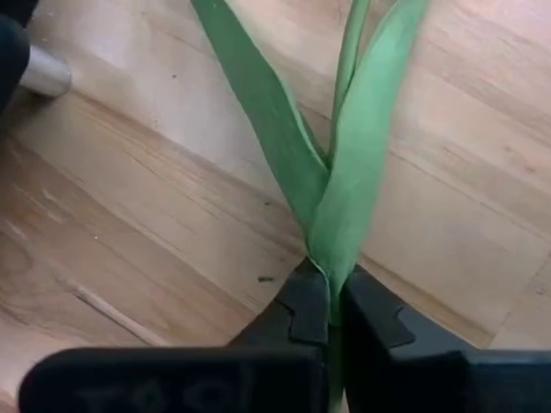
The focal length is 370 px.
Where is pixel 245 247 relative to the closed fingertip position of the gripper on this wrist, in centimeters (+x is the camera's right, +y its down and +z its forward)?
(-2.6, -0.8, 0.2)

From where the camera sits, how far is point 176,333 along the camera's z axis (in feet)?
0.376

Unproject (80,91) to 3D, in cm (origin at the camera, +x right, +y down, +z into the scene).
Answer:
(-6.0, -3.6, 11.8)

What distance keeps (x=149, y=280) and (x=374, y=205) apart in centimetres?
7.1

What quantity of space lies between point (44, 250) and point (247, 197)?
0.222 ft

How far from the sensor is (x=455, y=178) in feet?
0.331

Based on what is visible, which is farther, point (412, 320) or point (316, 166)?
point (316, 166)

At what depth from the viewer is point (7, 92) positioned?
0.097 meters

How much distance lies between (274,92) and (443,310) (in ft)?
0.258

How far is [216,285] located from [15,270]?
2.61 inches

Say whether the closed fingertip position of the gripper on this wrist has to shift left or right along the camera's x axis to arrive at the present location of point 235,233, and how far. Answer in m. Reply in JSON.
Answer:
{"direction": "left", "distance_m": 0.029}

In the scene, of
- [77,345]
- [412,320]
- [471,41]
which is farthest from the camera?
[77,345]

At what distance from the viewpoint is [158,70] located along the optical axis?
0.114 m

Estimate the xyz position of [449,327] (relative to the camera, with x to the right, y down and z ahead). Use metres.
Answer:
(0.049, 0.034, 0.102)

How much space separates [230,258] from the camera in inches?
4.39

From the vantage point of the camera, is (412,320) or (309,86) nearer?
(412,320)

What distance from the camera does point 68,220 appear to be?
12.0cm

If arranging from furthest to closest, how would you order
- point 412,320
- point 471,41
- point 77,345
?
point 77,345 → point 471,41 → point 412,320

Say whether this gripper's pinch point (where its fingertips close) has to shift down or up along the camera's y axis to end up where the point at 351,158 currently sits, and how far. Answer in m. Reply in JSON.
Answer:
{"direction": "up", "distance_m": 0.033}

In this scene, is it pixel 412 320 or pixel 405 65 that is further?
pixel 405 65

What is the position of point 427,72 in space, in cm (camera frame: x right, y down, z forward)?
(4.3, -3.8, 10.2)

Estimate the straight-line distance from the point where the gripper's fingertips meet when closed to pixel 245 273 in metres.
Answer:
0.026

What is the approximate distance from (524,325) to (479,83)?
0.225ft

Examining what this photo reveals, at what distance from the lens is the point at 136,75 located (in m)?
0.115

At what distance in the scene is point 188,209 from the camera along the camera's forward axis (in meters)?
0.113

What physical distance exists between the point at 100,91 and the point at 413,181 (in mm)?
98

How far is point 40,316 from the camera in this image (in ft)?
0.399
